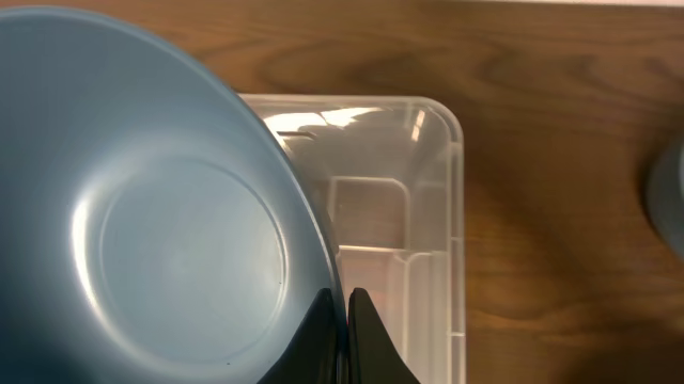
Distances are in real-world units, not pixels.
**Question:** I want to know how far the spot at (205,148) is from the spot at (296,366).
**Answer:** 3.9 in

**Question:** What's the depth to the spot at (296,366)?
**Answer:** 2.4 in

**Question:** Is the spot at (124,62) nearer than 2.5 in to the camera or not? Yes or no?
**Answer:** no

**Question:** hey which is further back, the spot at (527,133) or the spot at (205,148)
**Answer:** the spot at (527,133)

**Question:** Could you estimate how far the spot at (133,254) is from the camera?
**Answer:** 5.8 in

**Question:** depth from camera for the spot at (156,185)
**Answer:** 5.6 in

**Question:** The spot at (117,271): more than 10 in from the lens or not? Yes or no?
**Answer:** no

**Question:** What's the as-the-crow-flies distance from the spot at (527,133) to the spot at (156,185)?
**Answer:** 13.3 in

